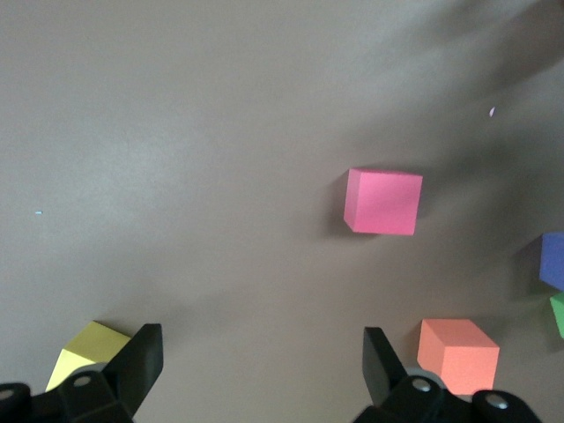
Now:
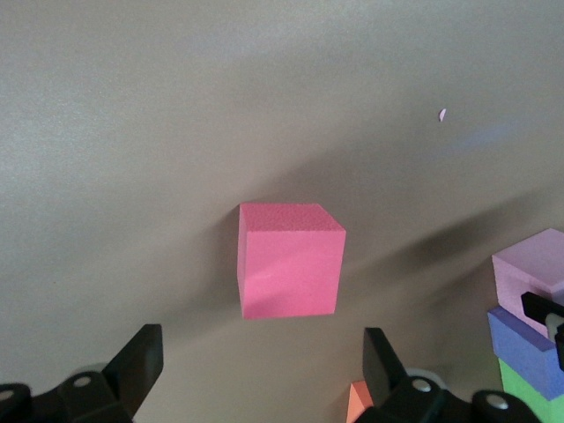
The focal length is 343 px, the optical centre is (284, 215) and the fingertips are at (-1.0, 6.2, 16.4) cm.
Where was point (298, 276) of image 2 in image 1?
[390, 203]
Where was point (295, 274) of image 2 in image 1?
[388, 201]
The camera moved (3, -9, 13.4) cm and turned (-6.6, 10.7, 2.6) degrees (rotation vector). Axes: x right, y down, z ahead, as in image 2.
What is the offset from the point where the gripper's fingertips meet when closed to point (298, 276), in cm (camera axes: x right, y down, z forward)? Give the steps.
In image 1: (390, 203)
Lens distortion: small
With the camera's turn undone = (390, 203) rotated by (6.6, -10.7, -2.6) degrees = (322, 161)
Parallax in y = 161 − 276 = -115 px
Pixels from centre = 161 − 215 = -54 px
Depth = (focal length × move down − pixels from centre × move ahead) ÷ parallax = (343 × (-9) − (-54) × 13.4) ÷ (-115) = (-3087 − (-723.6)) ÷ (-115) = -2363.4 ÷ (-115) = 20.6 cm
Right of the camera = (x − centre x) × depth ÷ focal length = (298 − 284) × 20.6 ÷ 343 = 0.8 cm
Down from the camera = (y − centre y) × depth ÷ focal length = (276 − 215) × 20.6 ÷ 343 = 3.7 cm
Offset = (right, down, depth) − fingertips = (0.8, 3.7, 20.6) − (-1.0, 6.2, 16.4) = (1.8, -2.5, 4.2) cm
Would closing now pinch that exact spot? no
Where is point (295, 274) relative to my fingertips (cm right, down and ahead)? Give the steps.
In image 1: (388, 201)
Lens distortion: small
With the camera's turn undone = (388, 201) rotated by (6.6, -10.7, -2.6) degrees = (320, 159)
Parallax in y = 159 − 274 = -115 px
Pixels from centre = 159 − 215 = -56 px
Depth = (focal length × move down − pixels from centre × move ahead) ÷ parallax = (343 × (-9) − (-56) × 13.4) ÷ (-115) = (-3087 − (-750.4)) ÷ (-115) = -2336.6 ÷ (-115) = 20.3 cm
Right of the camera = (x − centre x) × depth ÷ focal length = (295 − 284) × 20.3 ÷ 343 = 0.7 cm
Down from the camera = (y − centre y) × depth ÷ focal length = (274 − 215) × 20.3 ÷ 343 = 3.5 cm
Offset = (right, down, depth) − fingertips = (0.7, 3.5, 20.3) − (-1.0, 6.2, 16.4) = (1.7, -2.7, 3.9) cm
Would closing now pinch that exact spot? no
